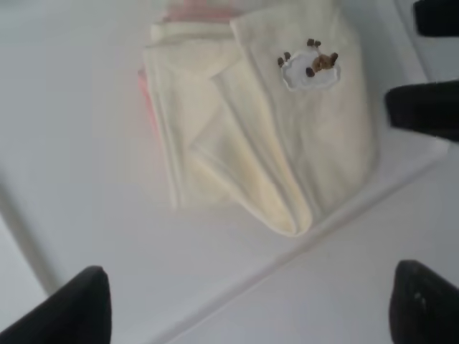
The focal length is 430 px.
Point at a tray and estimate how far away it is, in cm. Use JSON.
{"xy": [87, 179], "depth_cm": 31.2}
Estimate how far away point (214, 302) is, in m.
0.335
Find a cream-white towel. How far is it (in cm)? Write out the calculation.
Position in the image: (265, 128)
Edges: (244, 14), (285, 235)
Size in the image = sqrt((285 - 244)^2 + (235 - 14)^2) = 225 px
Physical size: about 14.7 cm
Distance = focal length * physical size / size in the image = 430 * 14.7 / 225 = 28.1 cm
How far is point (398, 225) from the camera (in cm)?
40.0
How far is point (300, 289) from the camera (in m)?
0.362
